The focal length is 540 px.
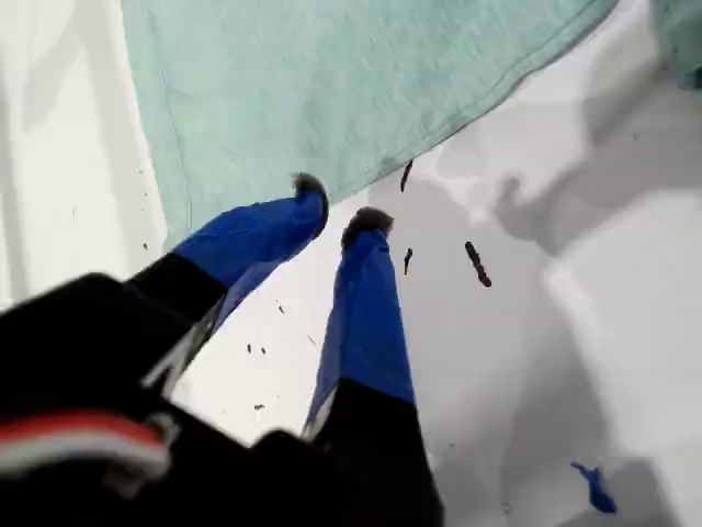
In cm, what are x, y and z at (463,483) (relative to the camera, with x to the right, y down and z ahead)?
(4.2, 8.0, 19.8)

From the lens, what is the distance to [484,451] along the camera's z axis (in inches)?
7.52

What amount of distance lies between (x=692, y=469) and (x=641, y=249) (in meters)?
0.064

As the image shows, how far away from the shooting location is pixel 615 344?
0.160 meters

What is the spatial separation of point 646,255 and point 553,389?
0.051 metres

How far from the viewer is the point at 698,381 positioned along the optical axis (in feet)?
0.493

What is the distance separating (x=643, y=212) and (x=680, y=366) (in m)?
0.044

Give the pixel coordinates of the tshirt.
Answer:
(330,89)

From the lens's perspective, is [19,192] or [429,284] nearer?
[429,284]

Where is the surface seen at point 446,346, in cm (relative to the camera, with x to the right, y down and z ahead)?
(3.5, 3.0, 19.2)

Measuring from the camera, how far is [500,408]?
0.607 ft

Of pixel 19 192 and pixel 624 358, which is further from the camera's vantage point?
pixel 19 192

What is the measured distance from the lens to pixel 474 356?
0.613 ft

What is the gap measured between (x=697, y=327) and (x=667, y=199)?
36 mm

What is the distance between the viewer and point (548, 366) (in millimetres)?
173

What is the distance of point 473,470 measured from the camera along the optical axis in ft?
0.639

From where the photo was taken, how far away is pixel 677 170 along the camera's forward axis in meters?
0.145
